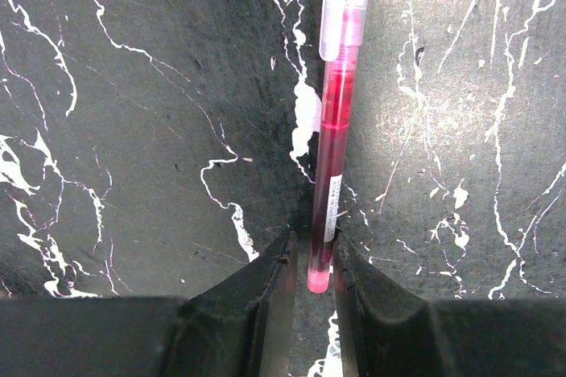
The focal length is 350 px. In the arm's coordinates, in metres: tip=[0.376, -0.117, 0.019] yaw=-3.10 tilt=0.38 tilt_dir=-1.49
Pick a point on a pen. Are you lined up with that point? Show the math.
Pen: at (343, 16)
Going straight down, the gripper lands at: (313, 237)
Offset right in the image: about 0.010 m
Offset up in the image: about 0.085 m
Image right, in the arm's axes = (cos(yaw), sin(yaw)) = (cos(-3.10), sin(-3.10)) = (-0.999, -0.042)
Image up, in the arm's axes = (-sin(yaw), cos(yaw)) = (0.042, -0.999)
Move = offset right * image right + offset up * image up = 0.010 * (-0.999, -0.042) + 0.085 * (0.042, -0.999) = (-0.006, -0.085) m
New position = tip + move = (0.376, -0.117) + (-0.006, -0.085) = (0.370, -0.202) m
Distance to move = sqrt((-0.006)^2 + (-0.085)^2) = 0.085 m
Lined up (within 0.02 m)? 0.085 >= 0.02, so no
